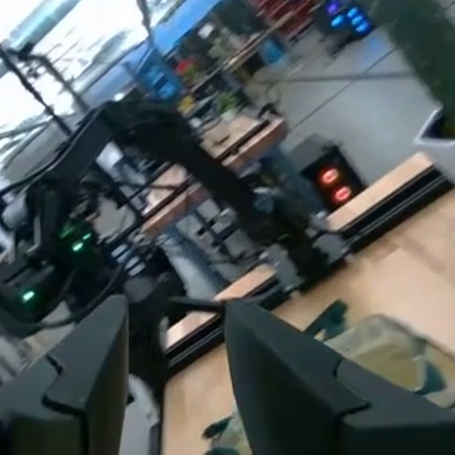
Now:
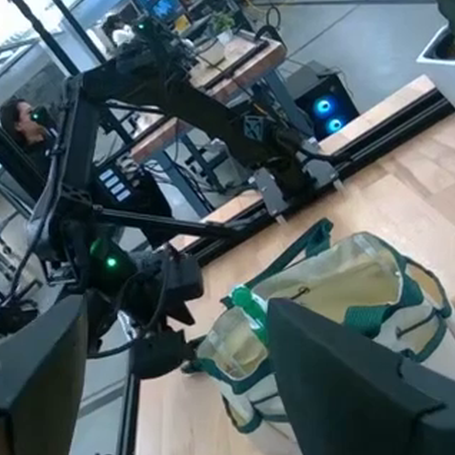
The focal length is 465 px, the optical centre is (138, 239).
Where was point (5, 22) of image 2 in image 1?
[19, 108]
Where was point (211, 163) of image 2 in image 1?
[221, 234]
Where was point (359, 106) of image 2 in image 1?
[363, 176]
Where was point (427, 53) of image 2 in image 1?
[424, 133]
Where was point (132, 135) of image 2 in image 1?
[142, 211]
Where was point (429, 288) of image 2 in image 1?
[452, 372]
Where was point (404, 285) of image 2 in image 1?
[425, 370]
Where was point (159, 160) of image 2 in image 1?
[170, 235]
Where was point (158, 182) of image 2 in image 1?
[169, 257]
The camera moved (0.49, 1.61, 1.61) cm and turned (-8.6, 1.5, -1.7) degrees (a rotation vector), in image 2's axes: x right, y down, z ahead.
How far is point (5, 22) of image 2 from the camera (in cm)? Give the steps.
Match in image 1: (19, 108)
Lens distortion: small
Without the rotation = (19, 108) rotated by (8.6, -1.5, 1.7) degrees = (4, 23)
Parallax in x = 4 − 5 = -1 px, too small to triangulate
Depth ≈ 490.2 cm
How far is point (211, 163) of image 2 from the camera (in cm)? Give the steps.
Match in image 1: (221, 234)
Lens distortion: small
Without the rotation = (221, 234) rotated by (8.6, -1.5, 1.7) degrees = (211, 166)
Parallax in y = 166 − 163 = 3 px, too small to triangulate
Depth ≈ 331.7 cm
